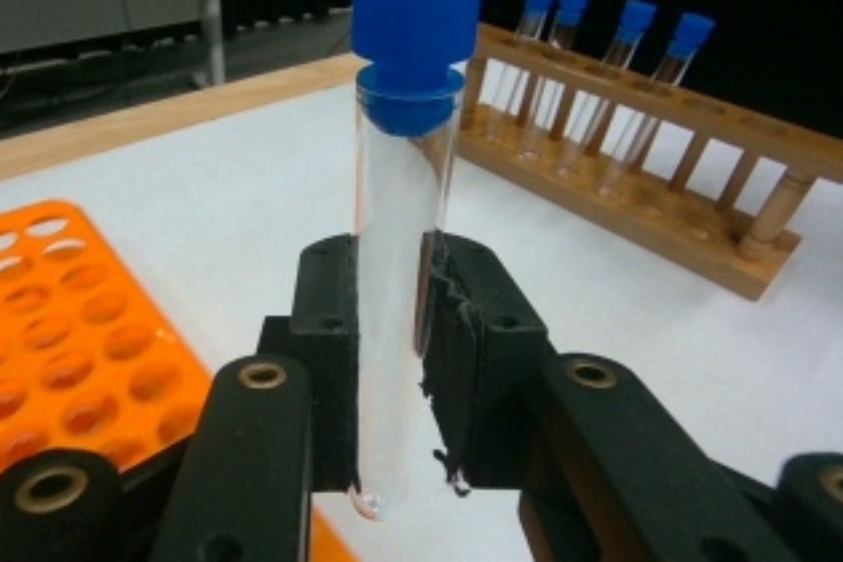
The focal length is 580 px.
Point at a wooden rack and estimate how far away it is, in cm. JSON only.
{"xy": [731, 244], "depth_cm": 34.3}
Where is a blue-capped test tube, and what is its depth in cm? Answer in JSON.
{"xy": [694, 28], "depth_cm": 30.6}
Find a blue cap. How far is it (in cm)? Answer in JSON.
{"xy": [638, 12], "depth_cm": 32.6}
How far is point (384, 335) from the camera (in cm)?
8.8
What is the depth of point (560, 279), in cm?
33.1
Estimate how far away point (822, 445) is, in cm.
25.4
